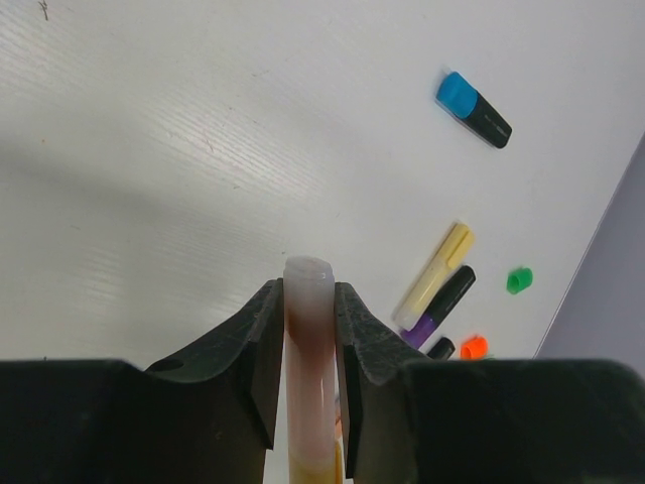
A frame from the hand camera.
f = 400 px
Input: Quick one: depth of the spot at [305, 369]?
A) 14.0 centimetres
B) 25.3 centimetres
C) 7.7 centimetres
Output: A)
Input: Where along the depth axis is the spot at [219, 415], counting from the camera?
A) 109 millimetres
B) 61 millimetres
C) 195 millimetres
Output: B)
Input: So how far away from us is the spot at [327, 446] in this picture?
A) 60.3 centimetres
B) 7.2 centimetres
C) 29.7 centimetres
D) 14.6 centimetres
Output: D)
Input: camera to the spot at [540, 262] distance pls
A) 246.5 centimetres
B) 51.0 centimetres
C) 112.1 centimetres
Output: B)
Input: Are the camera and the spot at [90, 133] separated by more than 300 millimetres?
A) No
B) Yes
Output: A)
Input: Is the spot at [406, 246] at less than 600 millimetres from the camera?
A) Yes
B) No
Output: A)
